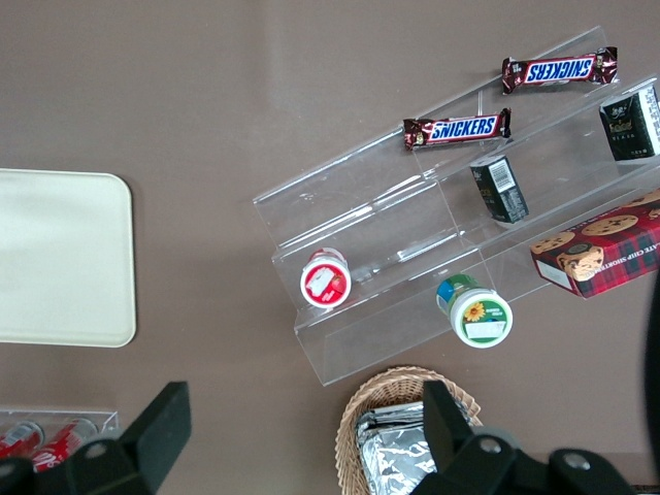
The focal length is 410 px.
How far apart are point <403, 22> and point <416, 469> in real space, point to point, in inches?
22.7
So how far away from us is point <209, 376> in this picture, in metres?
0.620
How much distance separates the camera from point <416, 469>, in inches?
20.7
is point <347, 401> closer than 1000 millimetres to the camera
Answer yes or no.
Yes
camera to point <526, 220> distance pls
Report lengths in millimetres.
535
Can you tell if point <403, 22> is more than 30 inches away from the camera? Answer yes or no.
No
